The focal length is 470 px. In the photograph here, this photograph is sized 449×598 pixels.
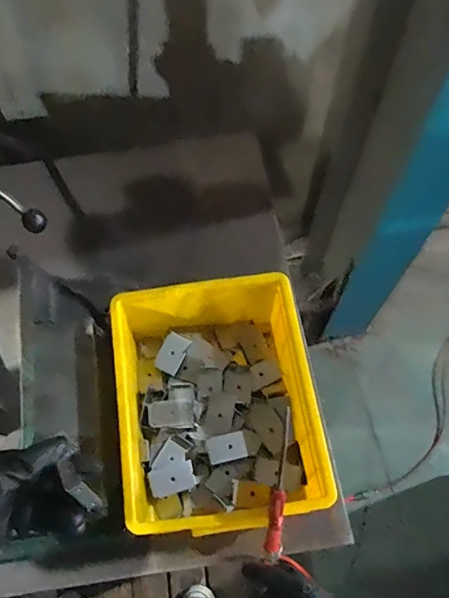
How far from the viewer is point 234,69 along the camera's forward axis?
1259 millimetres

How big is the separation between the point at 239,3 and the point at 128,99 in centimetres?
32.8

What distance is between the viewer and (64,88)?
1.22m

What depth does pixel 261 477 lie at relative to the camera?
636 millimetres

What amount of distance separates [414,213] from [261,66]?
1.720 feet

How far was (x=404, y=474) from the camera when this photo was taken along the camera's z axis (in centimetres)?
134.7

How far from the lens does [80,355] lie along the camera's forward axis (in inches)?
26.55

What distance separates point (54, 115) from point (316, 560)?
4.646 ft

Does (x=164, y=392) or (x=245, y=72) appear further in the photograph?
(x=245, y=72)

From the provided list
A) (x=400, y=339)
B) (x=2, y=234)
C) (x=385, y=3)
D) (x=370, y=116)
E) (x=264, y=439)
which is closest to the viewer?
(x=264, y=439)

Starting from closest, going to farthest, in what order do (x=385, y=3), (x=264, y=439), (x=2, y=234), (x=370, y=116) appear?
(x=264, y=439)
(x=2, y=234)
(x=385, y=3)
(x=370, y=116)

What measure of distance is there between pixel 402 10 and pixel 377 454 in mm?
1075

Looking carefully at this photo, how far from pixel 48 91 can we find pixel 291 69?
587 millimetres

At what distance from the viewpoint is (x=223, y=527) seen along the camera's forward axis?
539 mm

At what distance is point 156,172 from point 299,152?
0.72 m

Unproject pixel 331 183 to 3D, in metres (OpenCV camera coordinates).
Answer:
(0.303, -0.314, 1.439)

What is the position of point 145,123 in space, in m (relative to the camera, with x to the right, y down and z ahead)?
(-0.211, -0.444, 1.318)

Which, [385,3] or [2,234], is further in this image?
[385,3]

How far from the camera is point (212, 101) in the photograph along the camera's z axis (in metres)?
1.31

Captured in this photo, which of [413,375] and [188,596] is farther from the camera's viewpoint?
[413,375]

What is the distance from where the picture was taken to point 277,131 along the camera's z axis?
138.3 cm

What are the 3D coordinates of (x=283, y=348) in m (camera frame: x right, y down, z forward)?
(0.085, 0.077, 0.683)

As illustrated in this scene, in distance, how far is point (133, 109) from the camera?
1291 millimetres
